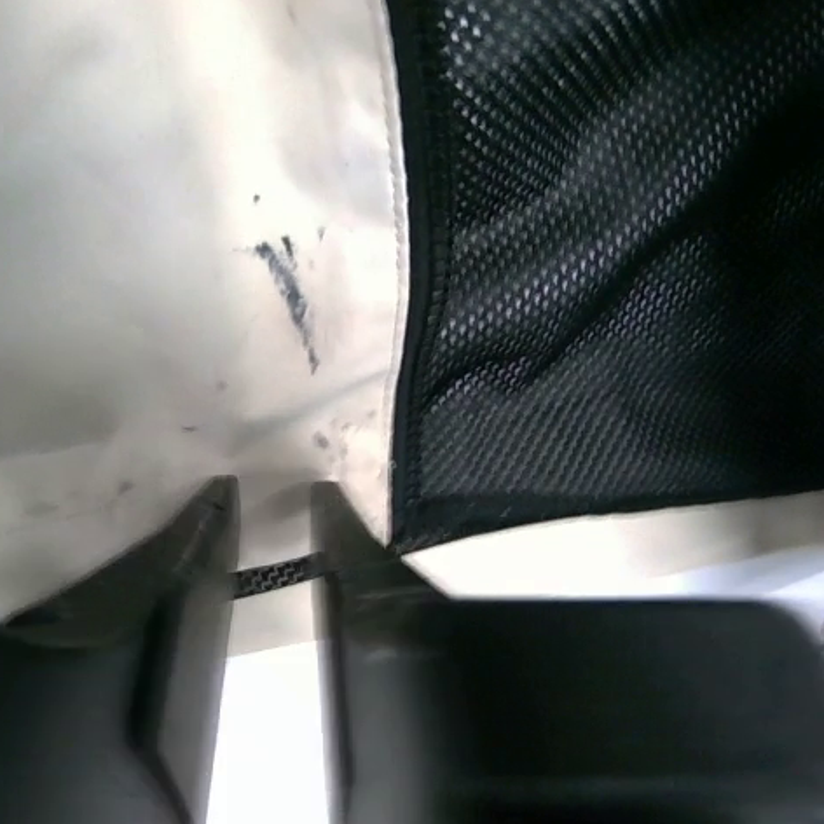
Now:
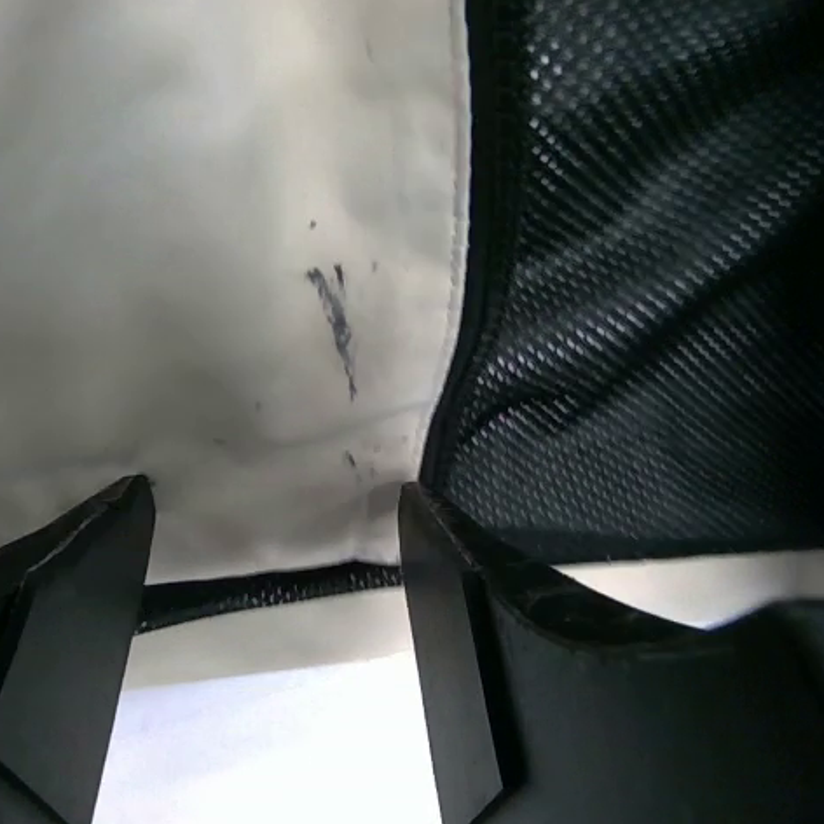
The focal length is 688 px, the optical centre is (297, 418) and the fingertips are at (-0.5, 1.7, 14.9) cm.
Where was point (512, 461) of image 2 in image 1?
[474, 426]
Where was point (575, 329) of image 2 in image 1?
[522, 289]
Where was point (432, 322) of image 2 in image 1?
[383, 285]
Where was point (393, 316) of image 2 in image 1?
[345, 283]
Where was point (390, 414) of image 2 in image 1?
[356, 386]
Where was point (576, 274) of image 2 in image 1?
[520, 236]
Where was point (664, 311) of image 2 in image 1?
[604, 268]
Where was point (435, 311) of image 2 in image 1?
[385, 273]
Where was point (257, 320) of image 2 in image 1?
[211, 299]
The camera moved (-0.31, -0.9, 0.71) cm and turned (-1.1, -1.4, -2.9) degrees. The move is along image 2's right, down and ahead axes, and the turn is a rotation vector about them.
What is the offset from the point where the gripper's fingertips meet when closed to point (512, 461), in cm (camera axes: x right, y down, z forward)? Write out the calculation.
In image 1: (474, 426)
Lens distortion: small
With the camera's turn undone = (474, 426) rotated by (1.1, 1.4, 2.9) degrees = (492, 422)
Disparity in y = 422 - 461 = -39 px
Pixels from centre = 422 - 418 = 4 px
Depth = (focal length * move down - pixels from centre * move ahead) / disparity = (688 * (-0.9) - 4 * 0.71) / (-39) = (-619.2 - 2.84) / (-39) = -622.04 / (-39) = 15.9 cm
Right of the camera = (x - centre x) * depth / focal length = (512 - 297) * 15.9 / 688 = 5.0 cm
Down from the camera = (y - centre y) * depth / focal length = (461 - 418) * 15.9 / 688 = 1.0 cm
Offset = (right, down, depth) - fingertips = (5.0, 1.0, 15.9) - (-0.5, 1.7, 14.9) = (5.5, -0.7, 1.0) cm
Is that point where the fingertips would close? no
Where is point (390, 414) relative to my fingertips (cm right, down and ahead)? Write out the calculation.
In image 1: (356, 386)
Lens distortion: small
With the camera's turn undone = (356, 386) rotated by (1.1, 1.4, 2.9) degrees = (375, 376)
Disparity in y = 376 - 414 = -38 px
Pixels from centre = 376 - 418 = -42 px
Depth = (focal length * move down - pixels from centre * move ahead) / disparity = (688 * (-0.9) - (-42) * 0.71) / (-38) = (-619.2 - (-29.82)) / (-38) = -589.38 / (-38) = 15.5 cm
Right of the camera = (x - centre x) * depth / focal length = (390 - 297) * 15.5 / 688 = 2.1 cm
Down from the camera = (y - centre y) * depth / focal length = (414 - 418) * 15.5 / 688 = -0.1 cm
Offset = (right, down, depth) - fingertips = (2.1, -0.1, 15.5) - (-0.5, 1.7, 14.9) = (2.6, -1.8, 0.6) cm
Is that point where the fingertips would close? no
